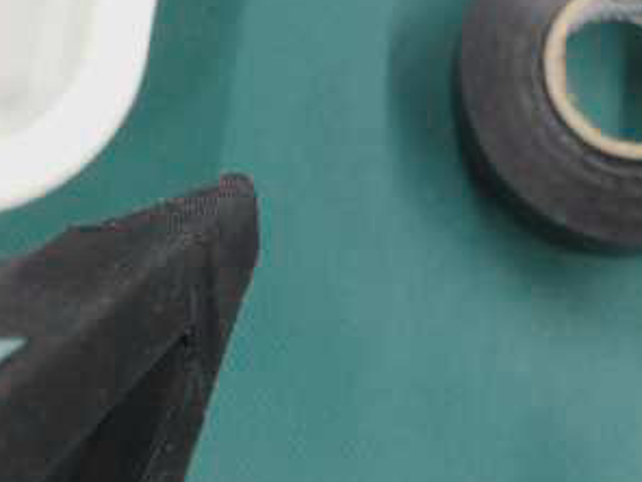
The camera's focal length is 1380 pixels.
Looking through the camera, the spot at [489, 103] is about 26 centimeters away.
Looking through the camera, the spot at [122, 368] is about 12 centimeters away.
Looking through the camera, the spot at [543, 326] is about 27 centimeters away.
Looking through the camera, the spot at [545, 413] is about 27 centimeters away.
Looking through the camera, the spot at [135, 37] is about 24 centimeters away.
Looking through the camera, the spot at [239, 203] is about 16 centimeters away.
